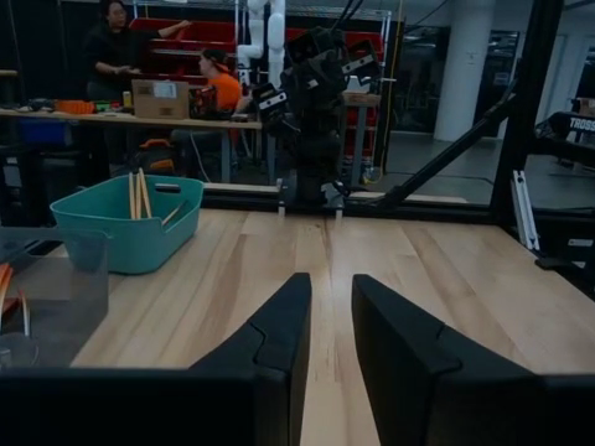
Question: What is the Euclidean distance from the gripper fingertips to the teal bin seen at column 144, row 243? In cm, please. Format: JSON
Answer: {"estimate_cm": 42.4}

